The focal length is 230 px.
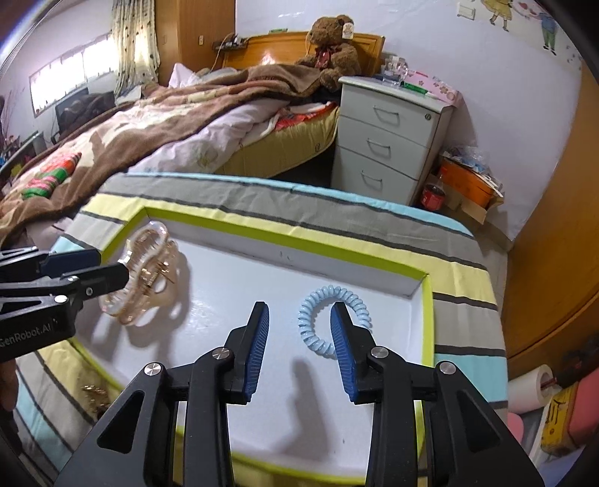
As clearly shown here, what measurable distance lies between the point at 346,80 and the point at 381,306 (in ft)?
2.778

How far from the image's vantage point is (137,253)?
15.4cm

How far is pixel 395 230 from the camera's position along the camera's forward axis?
0.764 feet

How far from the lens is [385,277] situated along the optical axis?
173 mm

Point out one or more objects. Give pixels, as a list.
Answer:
- paper roll (532, 386)
- light-blue spiral hair tie (318, 326)

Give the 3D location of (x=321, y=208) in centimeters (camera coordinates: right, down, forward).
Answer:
(2.6, -4.7, 24.9)

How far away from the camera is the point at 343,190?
1.025 meters

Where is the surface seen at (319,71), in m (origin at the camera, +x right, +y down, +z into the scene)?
(0.099, -0.825, 0.815)

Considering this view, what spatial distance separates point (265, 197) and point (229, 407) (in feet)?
0.700

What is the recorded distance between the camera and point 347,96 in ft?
2.353

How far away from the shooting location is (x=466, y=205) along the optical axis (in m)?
0.802

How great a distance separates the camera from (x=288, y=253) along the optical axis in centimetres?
18.6

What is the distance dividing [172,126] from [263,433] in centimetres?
87.0

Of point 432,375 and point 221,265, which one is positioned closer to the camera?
point 432,375

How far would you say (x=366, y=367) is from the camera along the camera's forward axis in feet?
0.238

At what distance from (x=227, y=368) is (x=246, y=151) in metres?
0.696

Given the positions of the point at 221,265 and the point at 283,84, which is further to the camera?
the point at 283,84

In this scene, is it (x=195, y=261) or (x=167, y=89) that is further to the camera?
(x=167, y=89)
